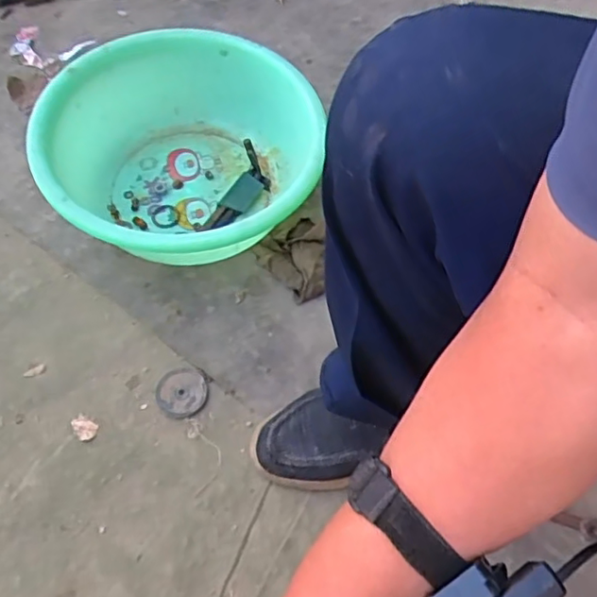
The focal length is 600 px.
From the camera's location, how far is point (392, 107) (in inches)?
10.80

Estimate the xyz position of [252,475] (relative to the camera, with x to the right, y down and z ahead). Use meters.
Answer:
(-0.049, 0.191, 0.645)

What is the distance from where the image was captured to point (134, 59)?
2.542 feet

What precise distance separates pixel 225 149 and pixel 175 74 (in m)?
0.122

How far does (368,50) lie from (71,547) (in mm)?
558

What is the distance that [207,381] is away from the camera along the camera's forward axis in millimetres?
692

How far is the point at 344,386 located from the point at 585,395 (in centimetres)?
29.7

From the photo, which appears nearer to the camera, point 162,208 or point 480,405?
point 480,405

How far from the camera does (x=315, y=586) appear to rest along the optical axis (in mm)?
295

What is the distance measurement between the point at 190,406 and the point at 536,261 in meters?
0.495

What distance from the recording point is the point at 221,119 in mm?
875

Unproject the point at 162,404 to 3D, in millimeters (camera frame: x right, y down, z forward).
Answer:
(-154, 121, 679)

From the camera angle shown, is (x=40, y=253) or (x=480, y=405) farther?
(x=40, y=253)

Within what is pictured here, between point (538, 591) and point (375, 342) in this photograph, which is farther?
point (375, 342)

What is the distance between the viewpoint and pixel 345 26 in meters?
0.978

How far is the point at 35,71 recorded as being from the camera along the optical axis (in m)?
0.908

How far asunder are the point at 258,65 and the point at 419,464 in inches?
25.73

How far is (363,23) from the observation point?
1006 millimetres

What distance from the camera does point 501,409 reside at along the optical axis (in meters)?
0.268

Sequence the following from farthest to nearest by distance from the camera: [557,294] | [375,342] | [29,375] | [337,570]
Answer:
[29,375] → [375,342] → [337,570] → [557,294]

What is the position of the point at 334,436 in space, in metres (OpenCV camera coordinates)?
(0.038, 0.143, 0.620)

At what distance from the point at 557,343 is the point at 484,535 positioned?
9.7cm

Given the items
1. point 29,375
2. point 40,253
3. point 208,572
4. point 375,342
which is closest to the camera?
point 375,342
